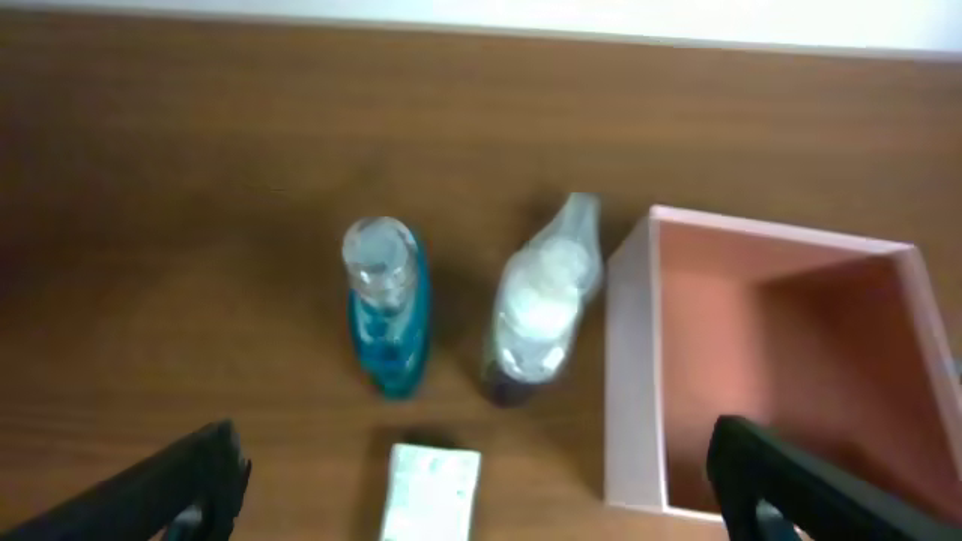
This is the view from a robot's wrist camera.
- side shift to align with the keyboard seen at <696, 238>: keyboard not visible
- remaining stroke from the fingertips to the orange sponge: orange sponge not found
- blue bottle (x, y): <388, 308>
